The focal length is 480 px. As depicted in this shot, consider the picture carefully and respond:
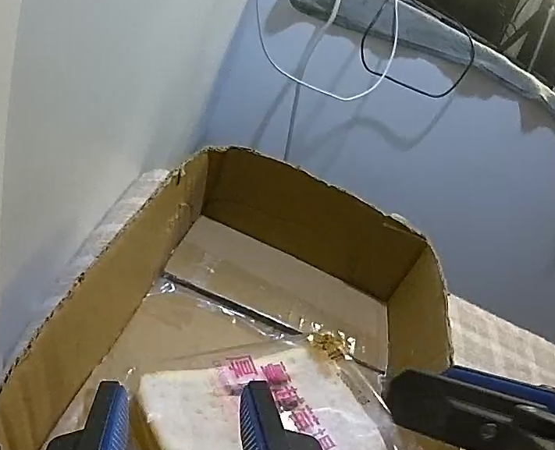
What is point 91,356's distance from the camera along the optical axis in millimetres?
201

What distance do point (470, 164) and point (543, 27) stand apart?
0.341 metres

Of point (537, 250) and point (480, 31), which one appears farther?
point (480, 31)

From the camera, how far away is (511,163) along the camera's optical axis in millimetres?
759

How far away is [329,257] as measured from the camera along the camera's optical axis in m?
0.347

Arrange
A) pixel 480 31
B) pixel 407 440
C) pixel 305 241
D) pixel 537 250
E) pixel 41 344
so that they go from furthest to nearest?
pixel 480 31, pixel 537 250, pixel 305 241, pixel 407 440, pixel 41 344

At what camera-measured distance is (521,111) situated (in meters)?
0.712

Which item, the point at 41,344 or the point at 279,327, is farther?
the point at 279,327

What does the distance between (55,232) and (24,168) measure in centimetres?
7.4

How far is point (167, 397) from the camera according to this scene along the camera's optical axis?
6.98 inches

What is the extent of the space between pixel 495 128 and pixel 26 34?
0.756 m

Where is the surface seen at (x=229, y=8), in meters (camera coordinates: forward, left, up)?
(0.519, 0.047, 0.252)

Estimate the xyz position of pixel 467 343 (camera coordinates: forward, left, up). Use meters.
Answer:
(0.361, -0.157, -0.091)

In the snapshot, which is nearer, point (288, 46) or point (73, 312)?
point (73, 312)

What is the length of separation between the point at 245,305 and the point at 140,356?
0.259ft

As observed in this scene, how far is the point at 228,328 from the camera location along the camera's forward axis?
268mm

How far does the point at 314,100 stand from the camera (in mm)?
754

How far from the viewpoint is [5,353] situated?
0.199 metres

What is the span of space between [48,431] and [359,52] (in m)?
0.678

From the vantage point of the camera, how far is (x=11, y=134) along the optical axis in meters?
0.150

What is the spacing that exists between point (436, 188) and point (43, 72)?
0.739m

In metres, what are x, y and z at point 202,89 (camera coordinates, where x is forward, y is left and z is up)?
(0.571, 0.087, 0.168)

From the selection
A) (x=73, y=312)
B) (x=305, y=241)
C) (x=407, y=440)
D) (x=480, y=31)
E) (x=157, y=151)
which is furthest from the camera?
(x=480, y=31)
